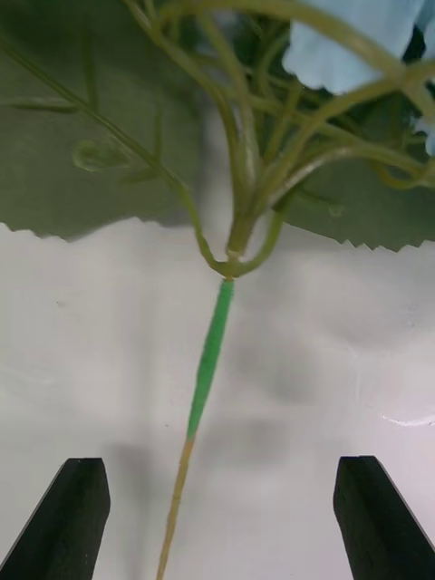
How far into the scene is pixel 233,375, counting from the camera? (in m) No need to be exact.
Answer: 0.11 m.
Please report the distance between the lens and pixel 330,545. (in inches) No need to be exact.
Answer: 5 in.
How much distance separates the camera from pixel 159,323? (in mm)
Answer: 108 mm.
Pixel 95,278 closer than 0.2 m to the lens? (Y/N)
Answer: Y.
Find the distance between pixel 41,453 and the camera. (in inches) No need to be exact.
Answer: 5 in.
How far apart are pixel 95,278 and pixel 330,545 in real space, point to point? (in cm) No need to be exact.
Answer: 13 cm.
